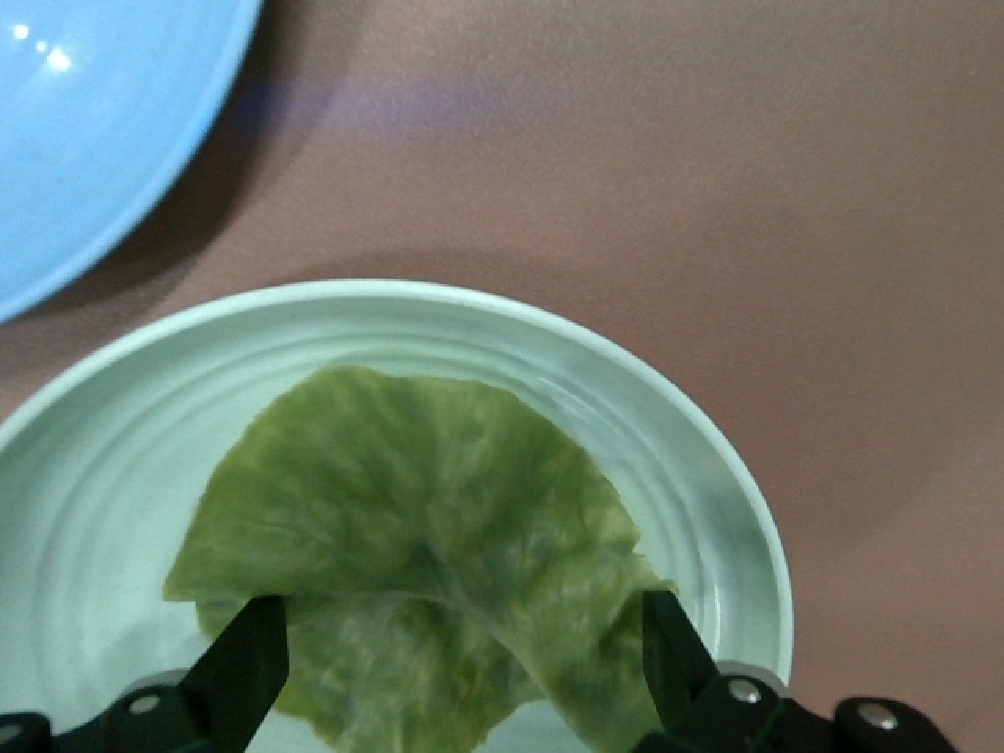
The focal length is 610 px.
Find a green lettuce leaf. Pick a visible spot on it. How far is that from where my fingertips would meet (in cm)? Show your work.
Where the fingertips would meet: at (465, 600), depth: about 16.4 cm
Green lettuce leaf: at (408, 526), depth: about 13.8 cm
Ahead = object depth - fingertip depth = 13.8 - 16.4 = -2.6 cm
Right of the fingertips: about -1.1 cm
Down from the fingertips: about -2.6 cm
Total distance = sqrt(ahead^2 + right^2 + down^2) = sqrt((-2.6)^2 + (-1.1)^2 + (-2.6)^2) = 3.8 cm
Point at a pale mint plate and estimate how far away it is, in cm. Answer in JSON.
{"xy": [698, 455], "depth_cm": 13.1}
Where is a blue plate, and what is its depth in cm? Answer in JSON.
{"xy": [94, 110], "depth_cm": 11.2}
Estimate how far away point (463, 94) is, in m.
0.130
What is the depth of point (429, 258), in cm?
13.8
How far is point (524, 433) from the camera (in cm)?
13.7
